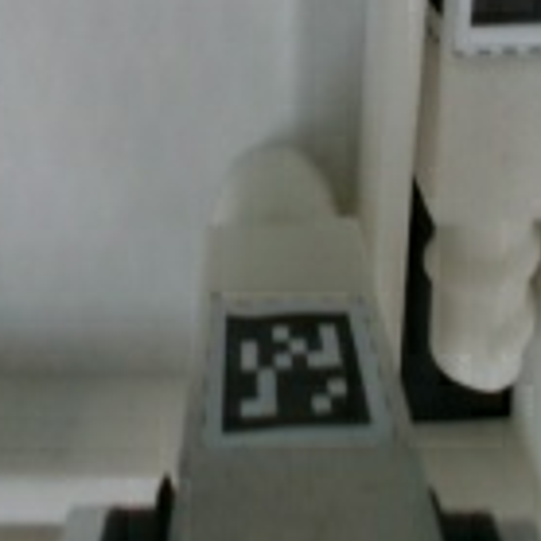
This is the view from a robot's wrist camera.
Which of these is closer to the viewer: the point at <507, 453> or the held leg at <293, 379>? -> The held leg at <293, 379>.
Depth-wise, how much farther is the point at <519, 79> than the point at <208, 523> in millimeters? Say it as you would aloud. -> Forty-two millimetres.
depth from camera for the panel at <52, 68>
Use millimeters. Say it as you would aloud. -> One hundred thirty-two millimetres.
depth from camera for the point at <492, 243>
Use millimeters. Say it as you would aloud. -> One hundred twenty-six millimetres.
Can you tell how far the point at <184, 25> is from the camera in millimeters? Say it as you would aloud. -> One hundred thirty-one millimetres.
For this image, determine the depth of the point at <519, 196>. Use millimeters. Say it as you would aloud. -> One hundred eighteen millimetres.
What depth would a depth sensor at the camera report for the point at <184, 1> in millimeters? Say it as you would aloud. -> One hundred thirty millimetres.
